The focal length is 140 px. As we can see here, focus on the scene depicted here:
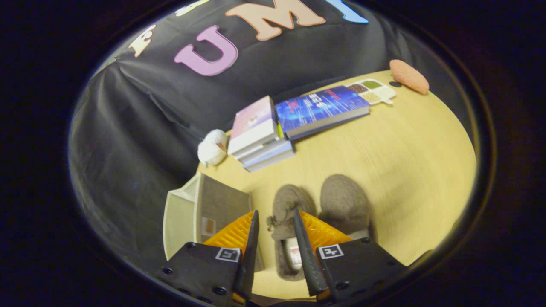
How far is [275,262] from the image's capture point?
0.232m

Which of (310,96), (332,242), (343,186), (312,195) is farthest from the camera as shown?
(310,96)

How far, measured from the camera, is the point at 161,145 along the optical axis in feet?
2.101

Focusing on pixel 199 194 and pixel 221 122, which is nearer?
pixel 199 194

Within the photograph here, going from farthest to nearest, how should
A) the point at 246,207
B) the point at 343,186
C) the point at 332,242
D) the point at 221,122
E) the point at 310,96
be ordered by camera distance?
the point at 221,122, the point at 310,96, the point at 246,207, the point at 343,186, the point at 332,242

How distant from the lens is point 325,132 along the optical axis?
37.9 cm

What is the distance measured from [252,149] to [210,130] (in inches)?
25.70

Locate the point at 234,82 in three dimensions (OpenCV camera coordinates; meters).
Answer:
(-0.229, -0.470, 0.624)

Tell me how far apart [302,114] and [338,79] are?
48.8 centimetres

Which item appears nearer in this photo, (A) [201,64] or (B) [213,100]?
(A) [201,64]

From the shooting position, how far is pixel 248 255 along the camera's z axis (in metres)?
0.069

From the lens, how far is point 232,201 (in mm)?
303

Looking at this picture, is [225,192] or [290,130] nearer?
[225,192]

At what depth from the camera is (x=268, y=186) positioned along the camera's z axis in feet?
1.243

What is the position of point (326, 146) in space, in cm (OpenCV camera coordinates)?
(13.0, -4.0, 35.4)

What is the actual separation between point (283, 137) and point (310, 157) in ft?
0.311

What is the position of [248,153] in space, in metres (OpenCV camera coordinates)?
(-0.080, -0.018, 0.393)

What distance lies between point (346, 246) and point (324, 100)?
443 mm

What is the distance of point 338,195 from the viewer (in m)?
0.212

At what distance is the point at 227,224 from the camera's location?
0.248 metres

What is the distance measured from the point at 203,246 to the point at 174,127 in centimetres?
100.4

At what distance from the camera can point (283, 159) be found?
405 mm

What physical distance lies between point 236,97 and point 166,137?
0.539 meters
